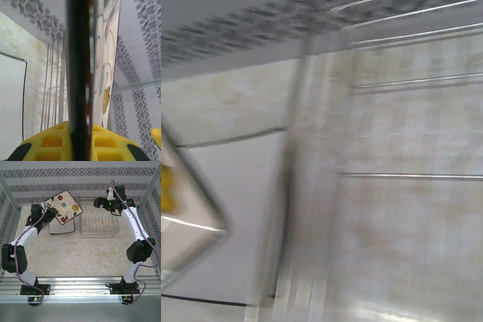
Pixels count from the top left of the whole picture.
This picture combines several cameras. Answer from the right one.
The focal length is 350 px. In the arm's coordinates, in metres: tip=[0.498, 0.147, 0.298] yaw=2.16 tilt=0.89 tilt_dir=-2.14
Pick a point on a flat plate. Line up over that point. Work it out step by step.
Flat plate: at (185, 205)
Where the gripper would land: (450, 307)
Error right in the picture ≈ -0.131 m
Error up in the picture ≈ 0.066 m
Picture right, in the arm's axes = (cos(yaw), sin(yaw)) = (cos(2.16), sin(2.16)) = (-0.556, 0.831)
Picture up, in the arm's axes = (-sin(yaw), cos(yaw)) = (-0.831, -0.556)
Move = error right × picture right + error up × picture up = -0.131 × (-0.556, 0.831) + 0.066 × (-0.831, -0.556) = (0.018, -0.146) m
Target = tip + move = (0.498, 0.147) + (0.018, -0.146) = (0.516, 0.001) m
Distance to move = √(0.018² + (-0.146)²) = 0.147 m
Lined up to begin with (within 0.02 m)? 0.147 ≥ 0.02, so no
